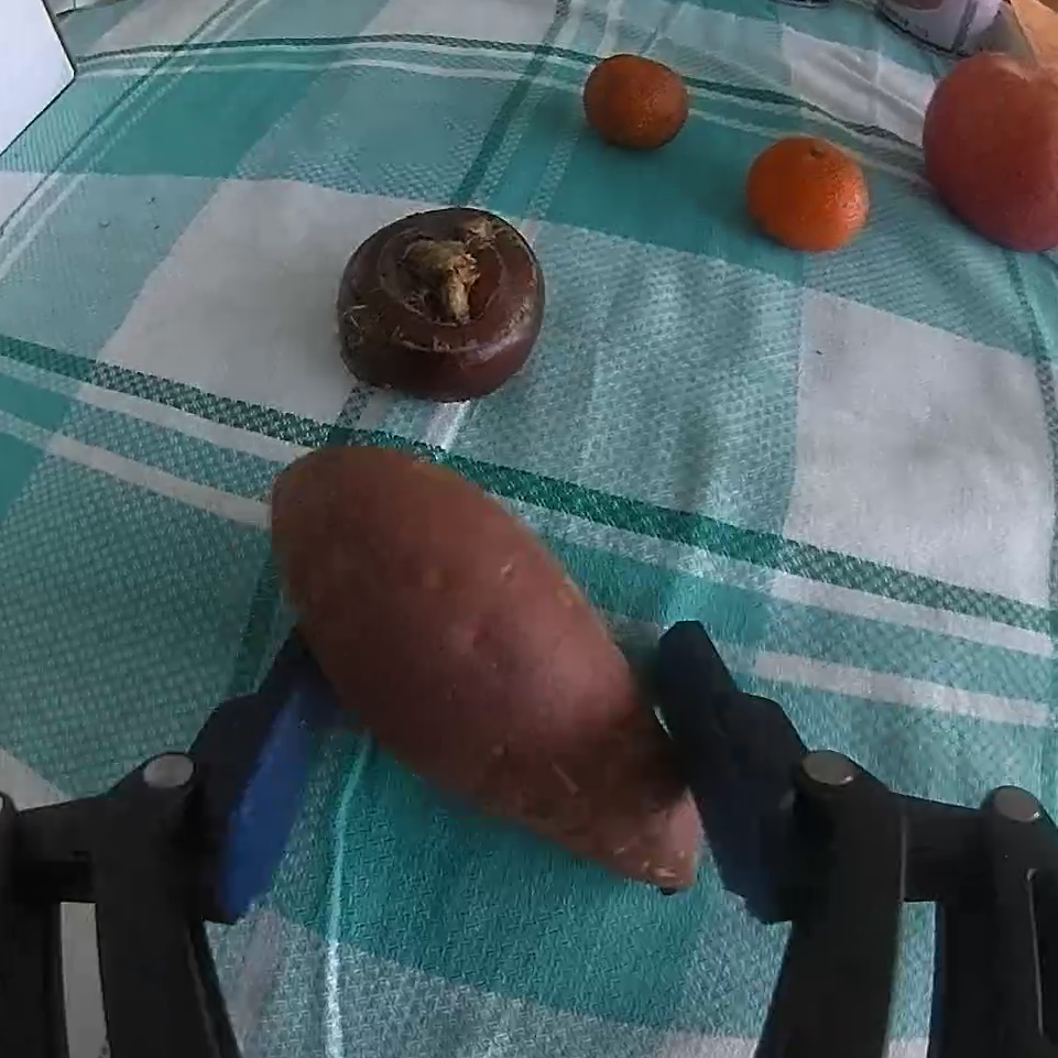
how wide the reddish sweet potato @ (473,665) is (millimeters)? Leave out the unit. 37
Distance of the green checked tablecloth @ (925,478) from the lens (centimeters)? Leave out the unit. 13.4
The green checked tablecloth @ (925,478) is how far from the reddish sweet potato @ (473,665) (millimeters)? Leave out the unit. 115
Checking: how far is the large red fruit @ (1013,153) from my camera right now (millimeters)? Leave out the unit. 142
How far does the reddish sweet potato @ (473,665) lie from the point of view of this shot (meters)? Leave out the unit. 0.089
